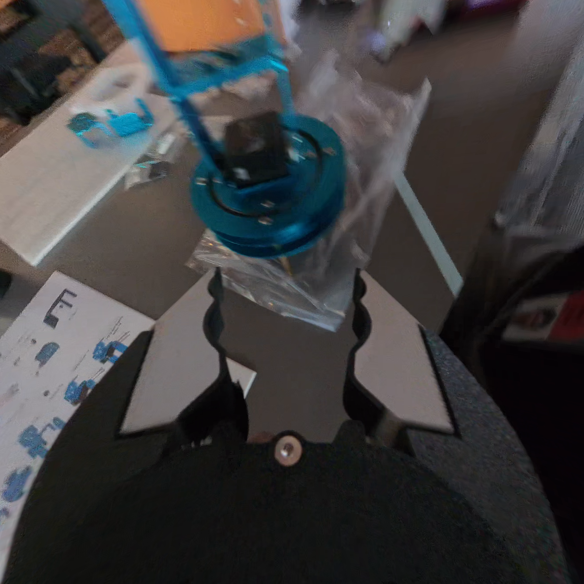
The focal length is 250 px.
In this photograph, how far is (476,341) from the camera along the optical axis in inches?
12.43

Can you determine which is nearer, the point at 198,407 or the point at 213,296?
the point at 198,407

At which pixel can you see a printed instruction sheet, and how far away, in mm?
(47, 347), 251 mm

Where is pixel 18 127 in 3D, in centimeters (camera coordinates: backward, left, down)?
(-216.7, 242.2, -145.4)

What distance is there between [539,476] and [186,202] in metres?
0.46

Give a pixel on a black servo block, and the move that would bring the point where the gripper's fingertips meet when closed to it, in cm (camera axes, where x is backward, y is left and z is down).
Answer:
(254, 148), offset (0.9, 2.2, -7.0)

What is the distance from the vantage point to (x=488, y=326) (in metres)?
0.31

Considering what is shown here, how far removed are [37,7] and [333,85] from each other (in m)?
1.19

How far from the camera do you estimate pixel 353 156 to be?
0.27m

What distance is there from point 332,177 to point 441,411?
0.15m

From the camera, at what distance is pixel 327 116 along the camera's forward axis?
30.2cm

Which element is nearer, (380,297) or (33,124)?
(380,297)

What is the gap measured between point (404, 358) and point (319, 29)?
0.53 meters

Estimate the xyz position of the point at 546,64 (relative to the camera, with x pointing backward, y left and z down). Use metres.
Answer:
(-0.264, -0.274, -0.245)

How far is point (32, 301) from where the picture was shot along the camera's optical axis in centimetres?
28.2

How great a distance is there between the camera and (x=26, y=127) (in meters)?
0.45

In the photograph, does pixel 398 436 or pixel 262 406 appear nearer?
pixel 398 436

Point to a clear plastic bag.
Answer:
(284, 293)

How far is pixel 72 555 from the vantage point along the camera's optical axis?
0.128ft

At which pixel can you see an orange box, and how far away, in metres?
[202, 22], 0.395 metres

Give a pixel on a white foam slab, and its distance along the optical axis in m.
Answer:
(57,177), 0.365 m

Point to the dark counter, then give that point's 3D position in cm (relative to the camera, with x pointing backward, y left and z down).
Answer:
(132, 246), at (-28.6, 18.6, -5.3)

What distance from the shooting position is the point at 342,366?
0.19 m
